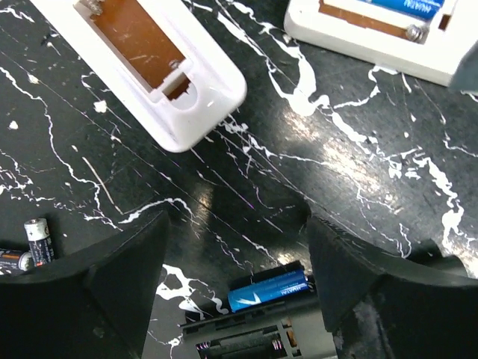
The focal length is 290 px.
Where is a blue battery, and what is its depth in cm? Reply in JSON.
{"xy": [293, 282], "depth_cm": 15.3}
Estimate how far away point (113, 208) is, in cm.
15.7
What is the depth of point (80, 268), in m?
0.074
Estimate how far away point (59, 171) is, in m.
0.154
